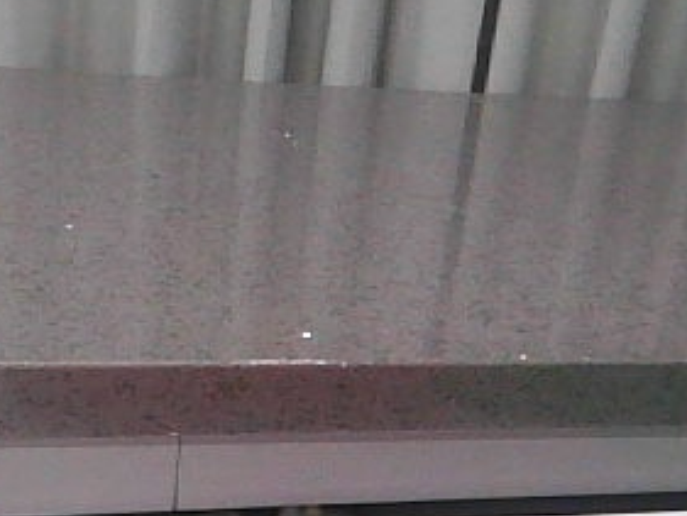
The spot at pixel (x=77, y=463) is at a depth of 56.9 cm.
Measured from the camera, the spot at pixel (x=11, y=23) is 111.0 cm away.
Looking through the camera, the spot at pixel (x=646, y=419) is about 63.8 cm away.
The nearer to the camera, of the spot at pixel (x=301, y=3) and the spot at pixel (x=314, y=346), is the spot at pixel (x=314, y=346).
